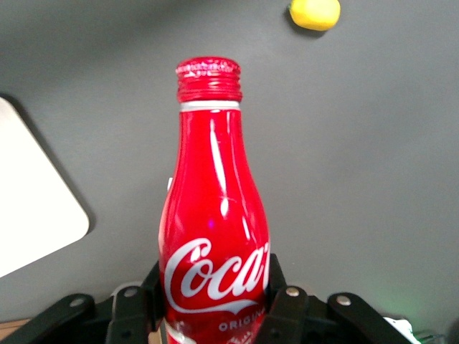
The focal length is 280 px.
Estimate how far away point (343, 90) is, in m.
0.499
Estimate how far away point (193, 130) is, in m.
0.107
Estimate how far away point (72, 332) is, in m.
0.093
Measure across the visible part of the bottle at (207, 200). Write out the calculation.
True size ≈ 3.9 cm
Edges: (166, 200), (260, 200)
Size in pixels = 260 − 166 = 94 px
